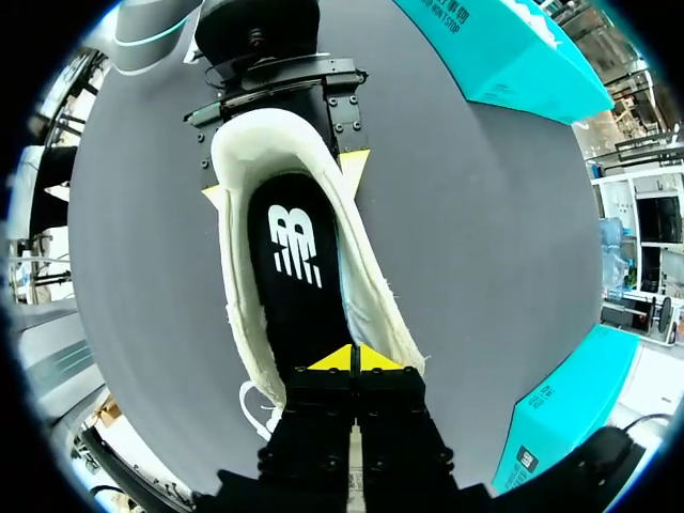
- Which one is less deep in the scene, pixel (323, 386) or pixel (477, 331)?
- Pixel (323, 386).
- How far away does pixel (252, 402) sit from the point where this was shot?
- About 0.183 m.
- distance from pixel (495, 317) to pixel (323, 386)?
- About 0.217 m.
